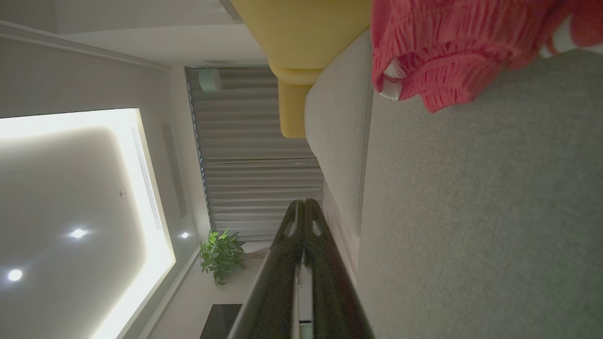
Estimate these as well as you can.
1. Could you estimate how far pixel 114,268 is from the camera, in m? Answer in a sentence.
Along the camera's viewing axis, pixel 114,268 is 2.307 m out.
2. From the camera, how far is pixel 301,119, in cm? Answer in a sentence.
The range from the camera to pixel 301,119 is 281.3 cm.
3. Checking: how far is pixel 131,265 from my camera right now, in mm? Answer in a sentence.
The estimated depth of pixel 131,265 from the camera is 2532 mm.
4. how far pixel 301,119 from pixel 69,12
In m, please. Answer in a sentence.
The distance separating pixel 301,119 and pixel 69,12 is roughly 2.109 m.
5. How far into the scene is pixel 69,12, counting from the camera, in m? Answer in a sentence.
Pixel 69,12 is at a depth of 1.458 m.
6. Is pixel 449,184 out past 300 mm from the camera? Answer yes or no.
no
